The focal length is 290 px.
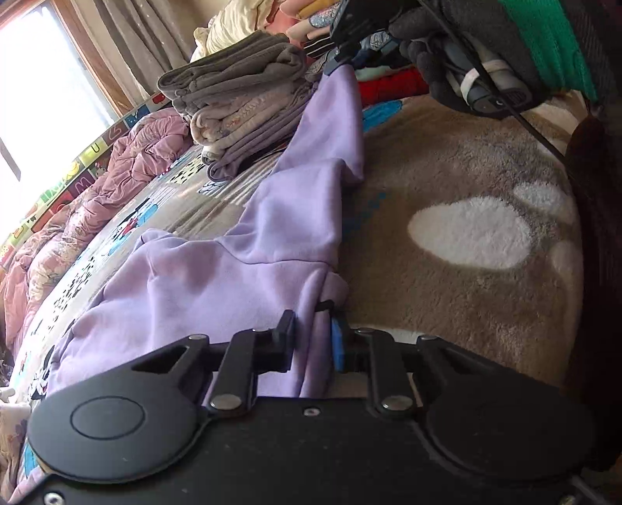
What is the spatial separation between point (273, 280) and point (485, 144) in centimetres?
21.2

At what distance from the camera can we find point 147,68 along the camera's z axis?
4.291 ft

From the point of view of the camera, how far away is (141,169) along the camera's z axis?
4.010 ft

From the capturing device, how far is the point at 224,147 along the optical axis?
1.547 feet

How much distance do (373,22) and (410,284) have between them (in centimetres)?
20.1

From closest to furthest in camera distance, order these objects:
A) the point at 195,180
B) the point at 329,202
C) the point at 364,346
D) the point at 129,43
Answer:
the point at 364,346, the point at 329,202, the point at 195,180, the point at 129,43

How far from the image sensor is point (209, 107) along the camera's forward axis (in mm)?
438

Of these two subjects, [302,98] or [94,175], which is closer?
[302,98]

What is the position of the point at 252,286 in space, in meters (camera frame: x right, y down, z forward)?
(-0.041, 0.025, 0.197)

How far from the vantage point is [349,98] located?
24.3 centimetres

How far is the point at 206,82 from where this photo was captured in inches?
16.20

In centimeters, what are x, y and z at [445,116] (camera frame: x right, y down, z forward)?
(15.1, -15.2, 27.9)

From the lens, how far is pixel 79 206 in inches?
46.23

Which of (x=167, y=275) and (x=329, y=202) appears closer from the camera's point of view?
(x=329, y=202)

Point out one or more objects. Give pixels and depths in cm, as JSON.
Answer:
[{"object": "brown fluffy blanket", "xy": [467, 233], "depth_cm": 16.1}, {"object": "lilac sweatshirt", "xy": [249, 249], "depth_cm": 22.8}, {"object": "pink quilt", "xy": [78, 202], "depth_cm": 119.4}]

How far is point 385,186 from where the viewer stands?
23.4 centimetres

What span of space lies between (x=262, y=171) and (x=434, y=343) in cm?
37.7

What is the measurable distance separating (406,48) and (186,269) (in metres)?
0.26
